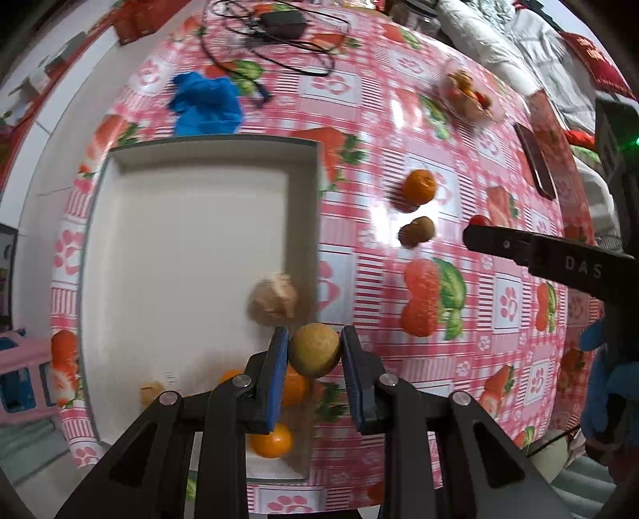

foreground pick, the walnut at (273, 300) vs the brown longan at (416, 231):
the walnut
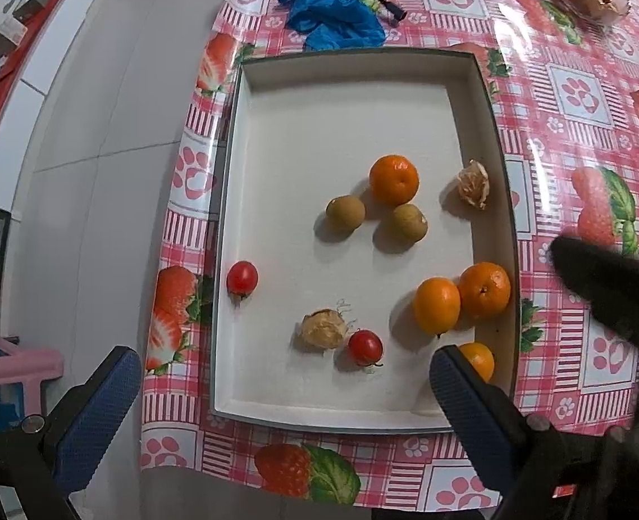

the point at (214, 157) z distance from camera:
27.8 centimeters
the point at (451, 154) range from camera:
25.5 centimeters
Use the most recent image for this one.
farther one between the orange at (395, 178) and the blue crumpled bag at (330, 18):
the blue crumpled bag
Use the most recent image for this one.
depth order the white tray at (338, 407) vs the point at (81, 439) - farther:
the white tray at (338, 407)
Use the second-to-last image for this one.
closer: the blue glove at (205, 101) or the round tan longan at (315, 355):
the round tan longan
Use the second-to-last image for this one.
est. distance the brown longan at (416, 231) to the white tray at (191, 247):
19.7 centimeters
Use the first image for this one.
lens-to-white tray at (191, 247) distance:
18.9 centimeters
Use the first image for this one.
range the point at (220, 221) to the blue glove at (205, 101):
13.9 centimeters
